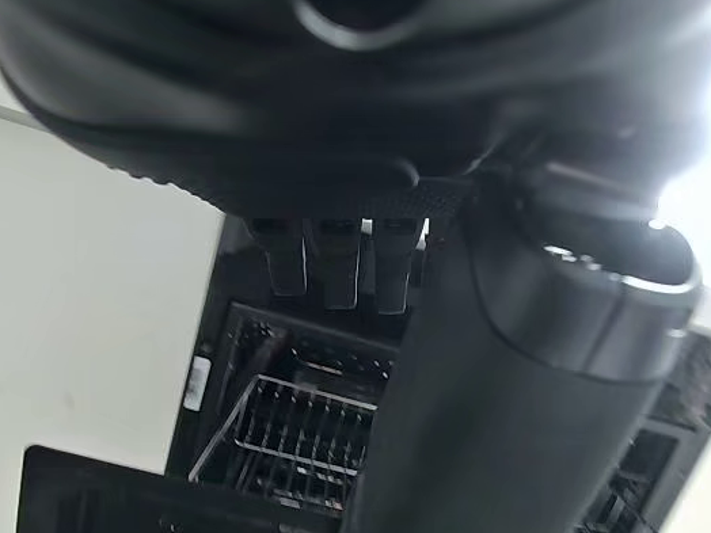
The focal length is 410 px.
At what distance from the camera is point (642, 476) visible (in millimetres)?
470

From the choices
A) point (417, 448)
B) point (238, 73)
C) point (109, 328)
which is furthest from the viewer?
point (109, 328)

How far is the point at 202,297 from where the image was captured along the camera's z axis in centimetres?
43.7

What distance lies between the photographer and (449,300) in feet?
0.219

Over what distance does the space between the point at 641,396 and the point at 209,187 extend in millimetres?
78

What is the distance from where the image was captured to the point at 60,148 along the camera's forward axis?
407 mm

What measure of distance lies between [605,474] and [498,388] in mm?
26

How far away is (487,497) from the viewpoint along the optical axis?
6.9cm

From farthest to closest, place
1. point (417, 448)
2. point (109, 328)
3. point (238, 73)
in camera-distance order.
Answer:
point (109, 328)
point (417, 448)
point (238, 73)

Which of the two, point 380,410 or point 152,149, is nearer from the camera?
point 152,149

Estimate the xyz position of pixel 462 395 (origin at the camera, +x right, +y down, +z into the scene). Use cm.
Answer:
(1.8, 2.1, 6.7)

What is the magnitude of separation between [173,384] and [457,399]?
0.457m

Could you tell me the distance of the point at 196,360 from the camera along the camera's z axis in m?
0.452

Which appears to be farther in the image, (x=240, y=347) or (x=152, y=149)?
(x=240, y=347)

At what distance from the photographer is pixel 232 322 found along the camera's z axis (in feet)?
1.442

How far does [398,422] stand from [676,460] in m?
0.570

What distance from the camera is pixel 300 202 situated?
8.0 cm

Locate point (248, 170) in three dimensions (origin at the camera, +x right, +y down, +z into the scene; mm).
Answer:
(-17, -15, 66)

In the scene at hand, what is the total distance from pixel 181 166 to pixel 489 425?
0.212 ft

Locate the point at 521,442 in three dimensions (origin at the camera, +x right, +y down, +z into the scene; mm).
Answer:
(27, 28, 64)

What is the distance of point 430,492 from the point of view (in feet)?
0.245

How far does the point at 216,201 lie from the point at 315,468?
47.0cm

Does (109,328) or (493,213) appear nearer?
(493,213)
